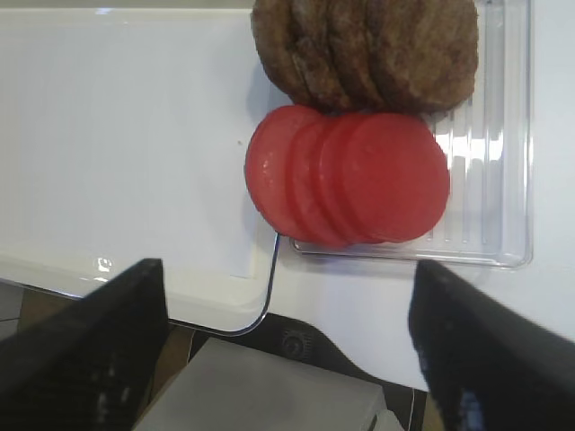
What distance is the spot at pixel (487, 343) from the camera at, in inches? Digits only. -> 3.2
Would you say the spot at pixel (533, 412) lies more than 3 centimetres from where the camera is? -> yes
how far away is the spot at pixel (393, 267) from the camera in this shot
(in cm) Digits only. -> 29.7
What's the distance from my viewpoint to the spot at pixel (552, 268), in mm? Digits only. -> 271
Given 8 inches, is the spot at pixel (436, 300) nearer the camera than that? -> yes
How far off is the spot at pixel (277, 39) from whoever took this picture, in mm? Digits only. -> 241
